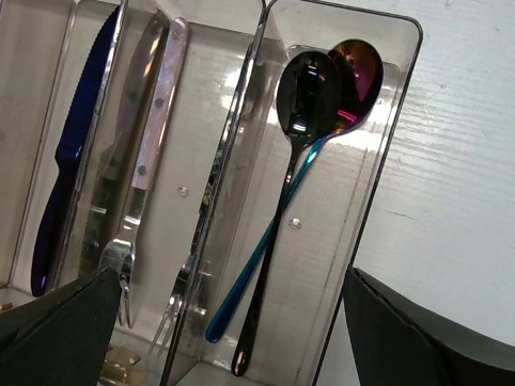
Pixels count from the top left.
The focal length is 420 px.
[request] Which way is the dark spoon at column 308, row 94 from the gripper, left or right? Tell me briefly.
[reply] Confirmed: right.
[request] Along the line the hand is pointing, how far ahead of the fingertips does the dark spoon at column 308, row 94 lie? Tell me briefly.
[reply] Estimated 12.9 cm.
